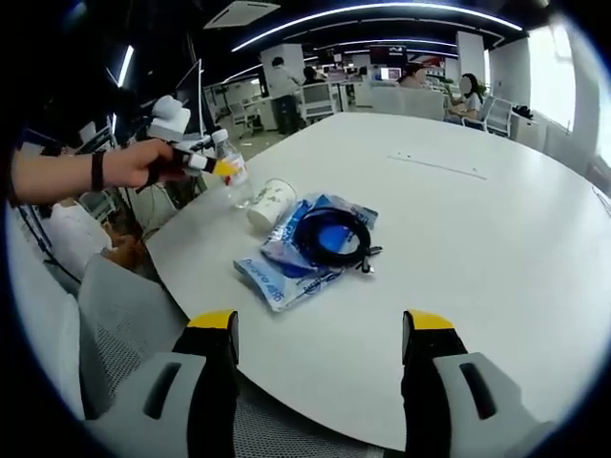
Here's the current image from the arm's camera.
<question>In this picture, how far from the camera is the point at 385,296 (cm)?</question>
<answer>Approximately 22.8 cm.</answer>
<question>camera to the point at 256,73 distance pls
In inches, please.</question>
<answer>Estimated at 142.8 in.</answer>
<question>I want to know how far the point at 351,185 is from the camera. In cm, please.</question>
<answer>43.1 cm from the camera.</answer>
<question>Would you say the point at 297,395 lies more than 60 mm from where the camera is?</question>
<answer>yes</answer>
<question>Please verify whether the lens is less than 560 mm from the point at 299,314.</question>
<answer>yes</answer>
